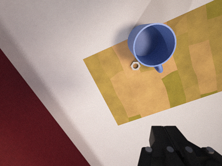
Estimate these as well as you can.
the nut seen at (x=136, y=67) depth value - 38.7cm
the mug seen at (x=152, y=44) camera depth - 36.3cm
the point at (x=213, y=51) z distance from camera - 37.4cm
the point at (x=90, y=6) vs the point at (x=124, y=87) closest - the point at (x=90, y=6)
the point at (x=177, y=12) depth (from camera) - 33.4cm
depth to the point at (x=215, y=118) - 47.1cm
d(the mug seen at (x=152, y=44), the nut seen at (x=136, y=67)) - 8.0cm
